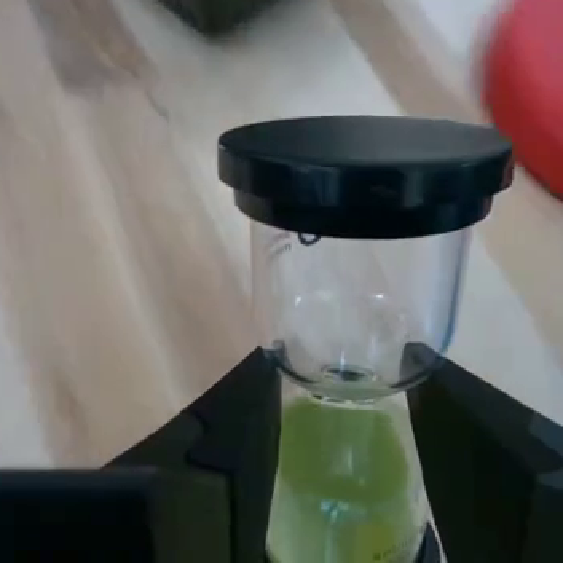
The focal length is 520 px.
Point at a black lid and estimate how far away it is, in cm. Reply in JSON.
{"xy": [346, 177], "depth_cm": 6.5}
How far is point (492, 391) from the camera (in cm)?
8.3
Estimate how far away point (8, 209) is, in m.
0.195
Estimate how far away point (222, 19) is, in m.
0.219
